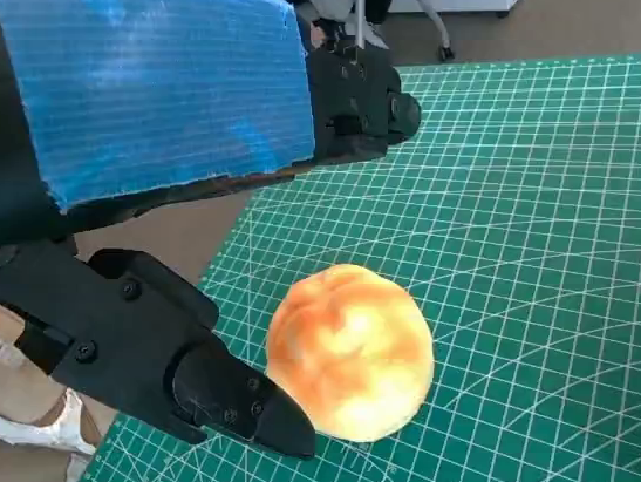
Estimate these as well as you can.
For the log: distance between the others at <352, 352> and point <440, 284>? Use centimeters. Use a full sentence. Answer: Point <440, 284> lies at a distance from the others at <352, 352> of about 7.7 cm.
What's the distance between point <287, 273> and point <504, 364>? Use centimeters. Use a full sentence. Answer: Point <287, 273> and point <504, 364> sit about 12.8 cm from each other.
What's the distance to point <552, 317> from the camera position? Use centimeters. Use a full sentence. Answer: Point <552, 317> sits 20.4 cm from the camera.
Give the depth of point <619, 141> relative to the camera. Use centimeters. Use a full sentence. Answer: Point <619, 141> is at a depth of 24.5 cm.
